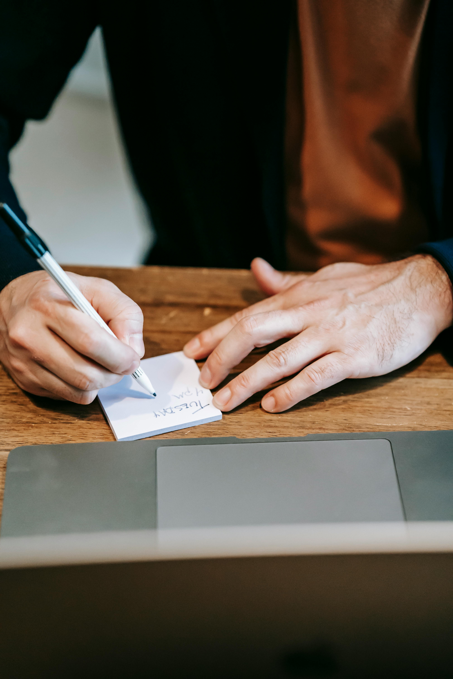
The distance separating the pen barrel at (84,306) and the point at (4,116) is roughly 27.8 centimeters.
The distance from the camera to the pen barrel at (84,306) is 35.5 centimeters.
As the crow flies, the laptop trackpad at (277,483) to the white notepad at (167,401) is 9.4 centimeters.
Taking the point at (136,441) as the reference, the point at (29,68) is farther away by 15.5 centimeters.
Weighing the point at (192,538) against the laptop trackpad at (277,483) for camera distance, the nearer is the point at (192,538).
